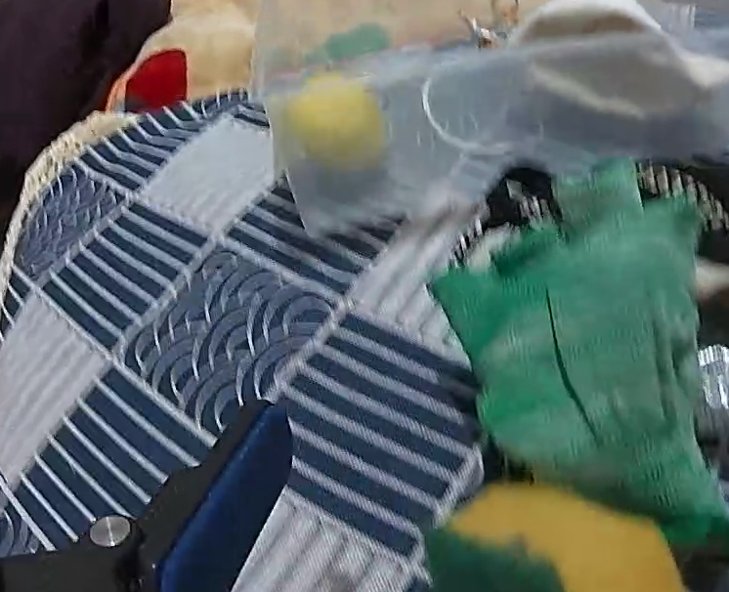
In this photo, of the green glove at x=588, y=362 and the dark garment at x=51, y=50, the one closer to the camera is the green glove.
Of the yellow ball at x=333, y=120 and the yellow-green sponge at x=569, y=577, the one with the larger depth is the yellow ball.
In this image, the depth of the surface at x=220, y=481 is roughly 0.09 meters.
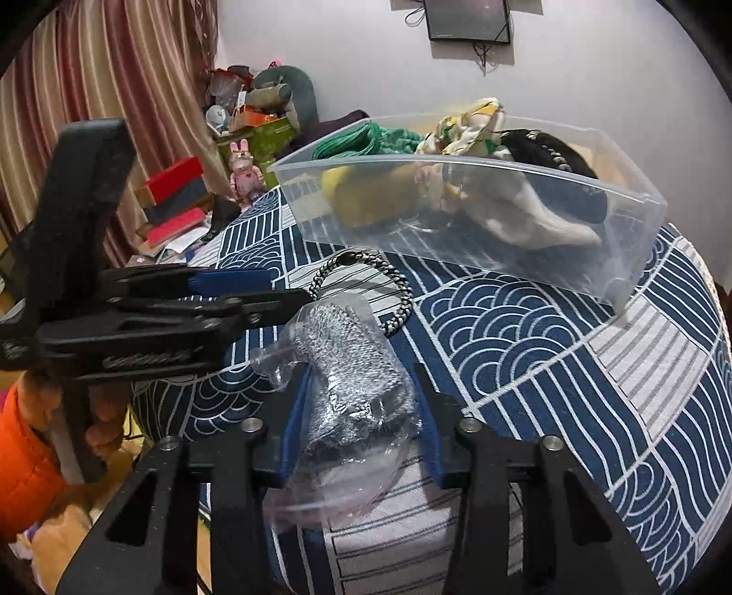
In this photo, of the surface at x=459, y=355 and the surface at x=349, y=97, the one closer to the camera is the surface at x=459, y=355.
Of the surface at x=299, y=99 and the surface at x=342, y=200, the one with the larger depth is the surface at x=299, y=99.
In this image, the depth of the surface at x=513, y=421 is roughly 0.09 meters.
